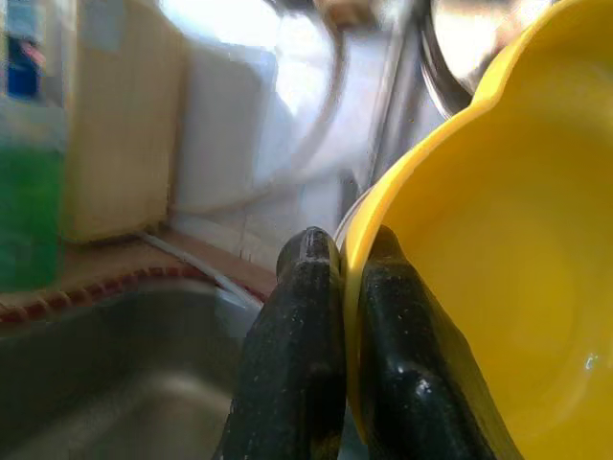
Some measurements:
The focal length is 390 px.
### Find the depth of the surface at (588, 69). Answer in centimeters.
12.0cm.

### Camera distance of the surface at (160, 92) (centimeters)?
46.2cm.

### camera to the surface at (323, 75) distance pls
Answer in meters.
0.442m.

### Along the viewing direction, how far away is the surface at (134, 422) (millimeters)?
422mm.

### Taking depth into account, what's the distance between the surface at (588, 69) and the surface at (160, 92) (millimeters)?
445mm.

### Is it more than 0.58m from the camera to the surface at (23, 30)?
No.

